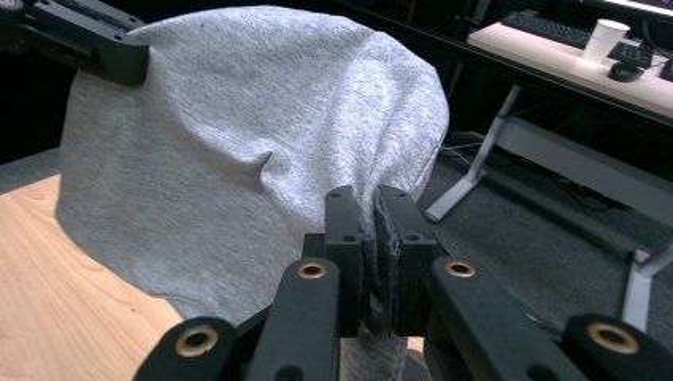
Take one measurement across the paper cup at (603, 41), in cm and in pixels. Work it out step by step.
Real size ≈ 6.9 cm
Edges: (590, 35), (614, 47)
Size in pixels = sqrt((614 - 590)^2 + (47 - 35)^2) = 27 px
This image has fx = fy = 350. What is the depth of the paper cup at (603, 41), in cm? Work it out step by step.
Distance from the camera = focal length * real size / size in pixels = 350 * 6.9 / 27 = 89.4 cm
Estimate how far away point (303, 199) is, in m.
0.135
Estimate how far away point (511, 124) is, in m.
1.442
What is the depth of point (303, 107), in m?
0.172
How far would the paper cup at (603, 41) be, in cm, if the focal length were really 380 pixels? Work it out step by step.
Distance from the camera = focal length * real size / size in pixels = 380 * 6.9 / 27 = 97.1 cm
